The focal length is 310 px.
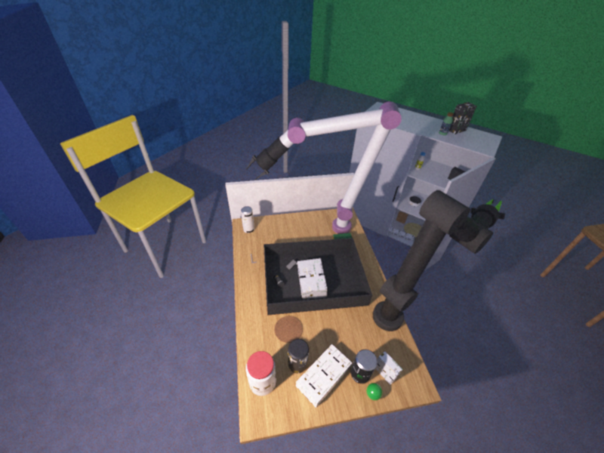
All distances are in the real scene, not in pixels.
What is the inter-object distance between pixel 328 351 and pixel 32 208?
7.182ft

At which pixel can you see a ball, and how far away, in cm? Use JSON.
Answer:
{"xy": [374, 391], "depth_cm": 94.8}

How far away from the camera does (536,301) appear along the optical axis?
6.571ft

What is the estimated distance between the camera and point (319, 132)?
1180mm

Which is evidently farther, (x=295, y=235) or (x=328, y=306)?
(x=295, y=235)

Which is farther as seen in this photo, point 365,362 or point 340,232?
point 340,232

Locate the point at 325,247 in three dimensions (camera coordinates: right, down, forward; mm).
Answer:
(108, 94, 1391)

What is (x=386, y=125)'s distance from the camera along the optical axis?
3.608 ft

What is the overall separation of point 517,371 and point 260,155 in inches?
70.03

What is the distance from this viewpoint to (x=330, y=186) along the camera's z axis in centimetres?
161.9

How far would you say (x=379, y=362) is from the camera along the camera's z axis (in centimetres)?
100.2

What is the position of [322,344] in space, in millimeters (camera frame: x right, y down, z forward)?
(72, 422, 1097)

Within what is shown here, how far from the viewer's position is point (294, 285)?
126.9 cm

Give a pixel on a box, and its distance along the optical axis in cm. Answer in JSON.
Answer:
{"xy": [323, 375], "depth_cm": 98.2}

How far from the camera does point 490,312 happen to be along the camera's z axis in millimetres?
1934

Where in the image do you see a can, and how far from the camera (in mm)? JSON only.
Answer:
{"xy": [248, 219], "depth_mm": 1408}

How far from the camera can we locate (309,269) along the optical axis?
4.110ft

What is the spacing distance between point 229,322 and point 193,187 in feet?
4.565

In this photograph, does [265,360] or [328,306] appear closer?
[265,360]

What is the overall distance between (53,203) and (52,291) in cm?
57.4
